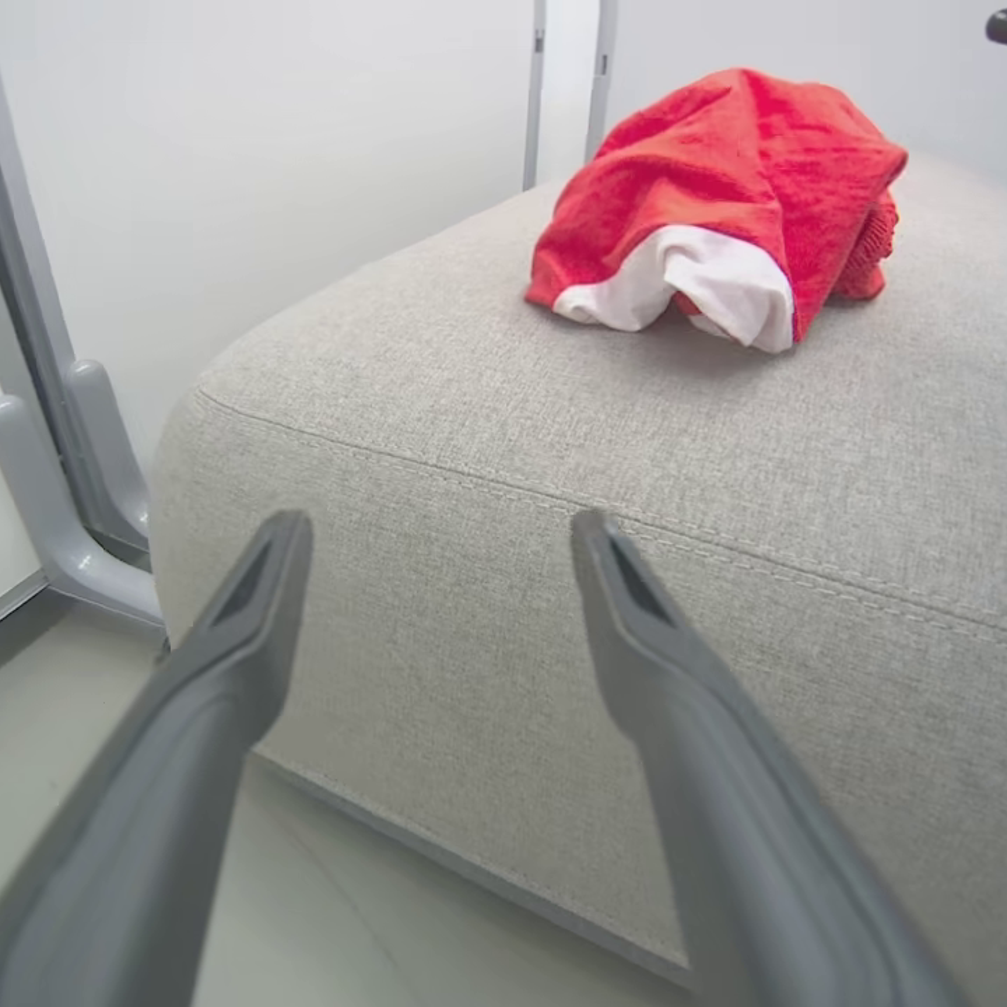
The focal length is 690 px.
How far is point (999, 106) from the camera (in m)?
0.993
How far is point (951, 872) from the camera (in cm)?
22.2
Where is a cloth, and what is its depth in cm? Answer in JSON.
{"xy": [725, 214], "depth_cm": 26.6}
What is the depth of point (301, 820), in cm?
49.8
